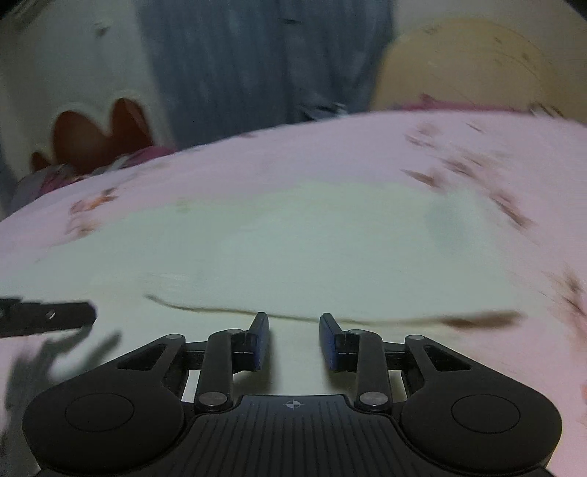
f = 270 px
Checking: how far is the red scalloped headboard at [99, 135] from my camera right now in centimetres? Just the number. 135.0
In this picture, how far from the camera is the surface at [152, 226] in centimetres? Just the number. 27.8
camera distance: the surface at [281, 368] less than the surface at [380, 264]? Yes
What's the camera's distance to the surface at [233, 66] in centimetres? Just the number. 116.7
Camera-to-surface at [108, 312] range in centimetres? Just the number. 19.4
